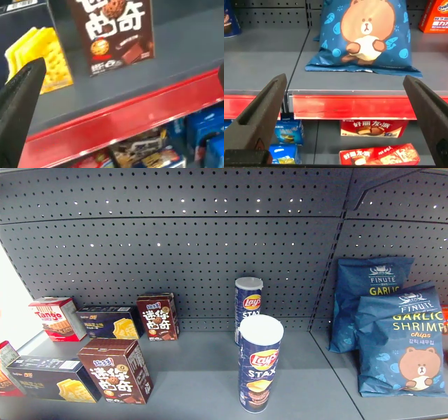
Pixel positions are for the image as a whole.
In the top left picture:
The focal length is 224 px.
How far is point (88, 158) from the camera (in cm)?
55.9
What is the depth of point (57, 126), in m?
0.231
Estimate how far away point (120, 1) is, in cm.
23.9
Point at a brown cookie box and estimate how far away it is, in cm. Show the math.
Location: (111, 13)
Edges: (72, 15), (151, 10)
Span in the image = √((151 − 72)² + (15 − 10)²) = 79 px
Physical span ≈ 9.0 cm
Depth = focal length × physical span / span in the image = 224 × 9.0 / 79 = 25.5 cm
